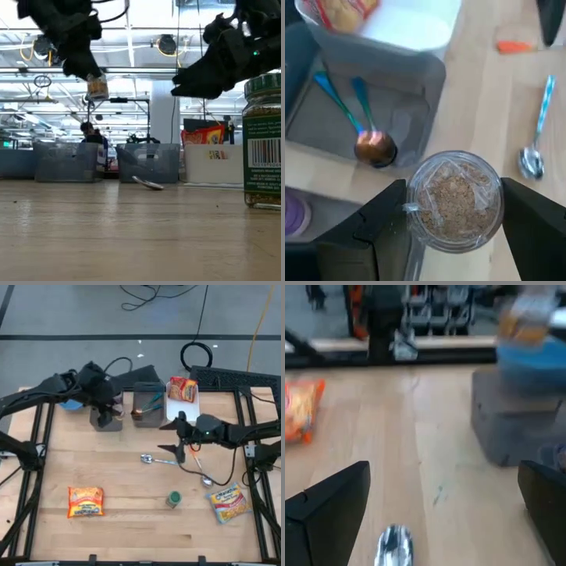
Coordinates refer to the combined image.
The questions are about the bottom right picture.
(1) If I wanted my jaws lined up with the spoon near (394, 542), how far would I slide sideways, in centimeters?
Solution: left: 3.4 centimeters
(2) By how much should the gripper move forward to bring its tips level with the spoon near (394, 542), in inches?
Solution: around 3.4 inches
